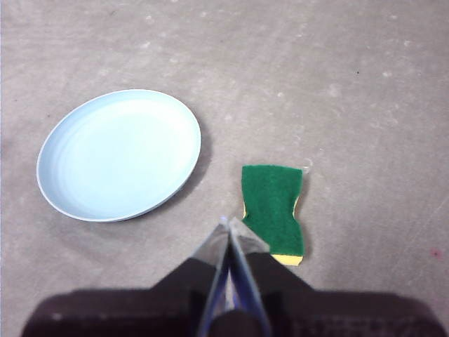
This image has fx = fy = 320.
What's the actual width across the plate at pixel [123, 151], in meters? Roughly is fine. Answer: 0.20 meters
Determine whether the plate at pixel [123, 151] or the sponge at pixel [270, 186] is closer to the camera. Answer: the sponge
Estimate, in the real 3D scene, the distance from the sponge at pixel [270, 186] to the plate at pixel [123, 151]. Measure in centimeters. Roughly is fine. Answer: 20 centimeters
